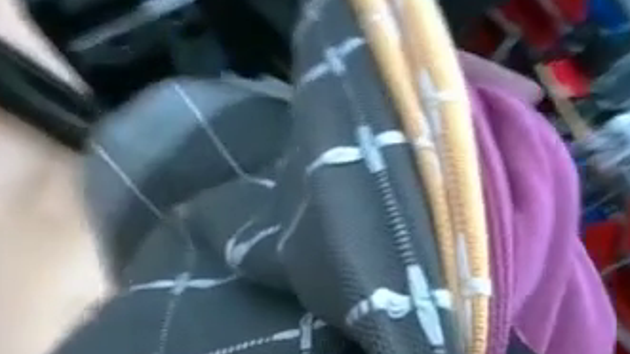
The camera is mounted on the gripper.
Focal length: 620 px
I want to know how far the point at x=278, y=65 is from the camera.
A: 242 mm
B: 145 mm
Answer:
A: 242 mm
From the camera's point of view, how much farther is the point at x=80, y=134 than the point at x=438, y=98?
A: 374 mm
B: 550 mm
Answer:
B: 550 mm
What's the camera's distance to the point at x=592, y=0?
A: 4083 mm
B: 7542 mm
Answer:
A: 4083 mm
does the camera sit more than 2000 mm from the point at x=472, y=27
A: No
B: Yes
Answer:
B: Yes
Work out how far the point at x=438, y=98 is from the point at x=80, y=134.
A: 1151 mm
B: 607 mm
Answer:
B: 607 mm
